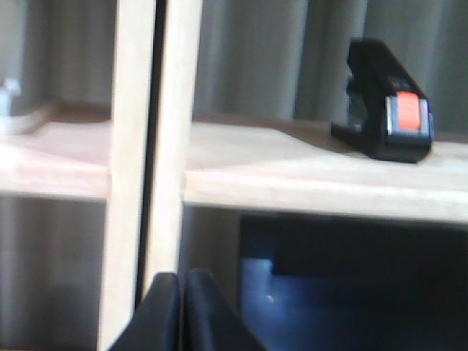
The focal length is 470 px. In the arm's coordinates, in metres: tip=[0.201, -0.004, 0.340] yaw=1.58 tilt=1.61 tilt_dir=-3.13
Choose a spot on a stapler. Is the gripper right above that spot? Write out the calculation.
Stapler: at (389, 127)
Going straight down, the gripper lands at: (180, 301)
Offset right in the picture: about 0.160 m
Offset up in the picture: about 0.233 m
Picture right, in the arm's axes = (cos(yaw), sin(yaw)) = (cos(1.58), sin(1.58)) = (-0.009, 1.000)
Picture up, in the arm's axes = (-sin(yaw), cos(yaw)) = (-1.000, -0.009)
Move = offset right * picture right + offset up * picture up = 0.160 * (-0.009, 1.000) + 0.233 * (-1.000, -0.009) = (-0.234, 0.158) m
Goal = tip + move = (0.201, -0.004) + (-0.234, 0.158) = (-0.033, 0.154) m
Distance to move = sqrt((-0.234)^2 + 0.158^2) = 0.282 m
Lined up (within 0.02 m)? 0.282 >= 0.02, so no
